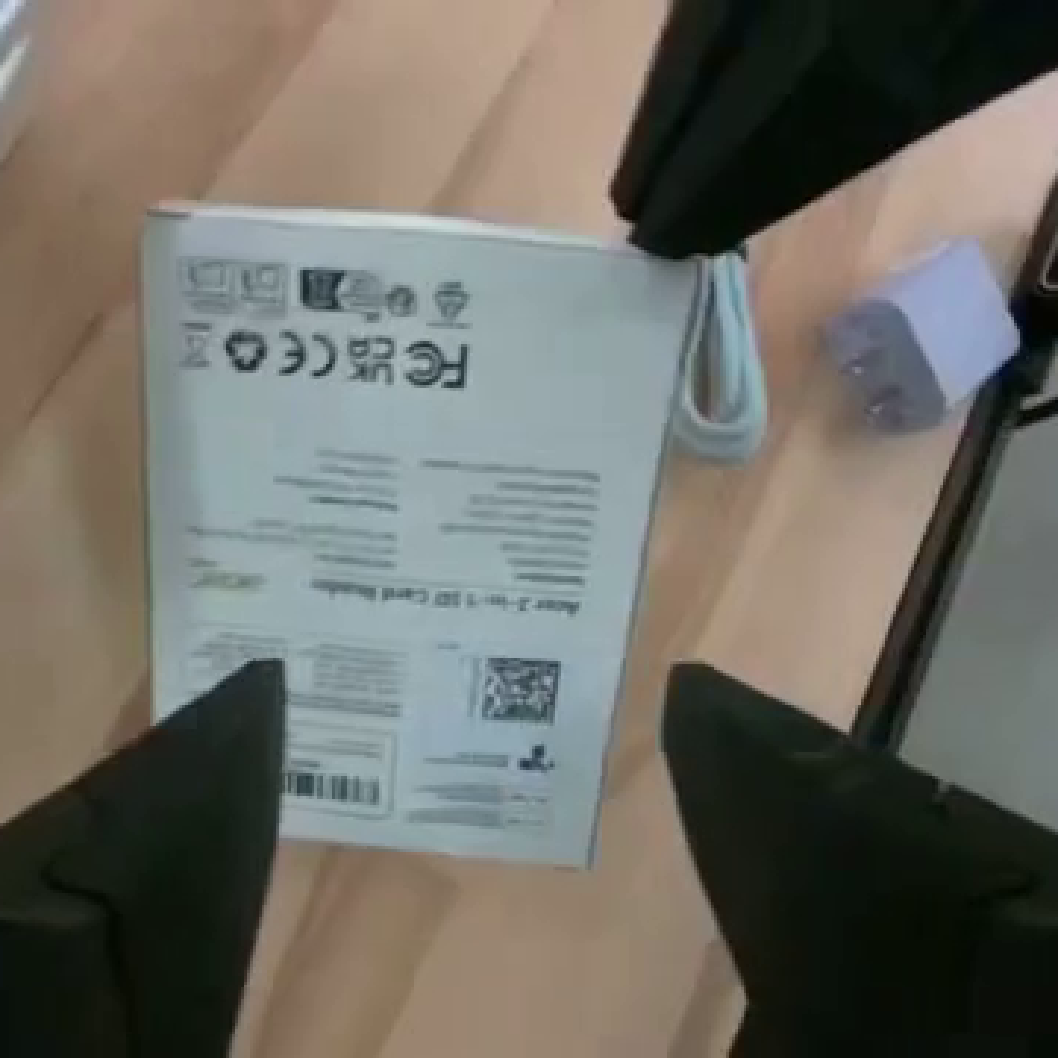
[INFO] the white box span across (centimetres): 8.2
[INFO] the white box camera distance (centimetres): 15.8
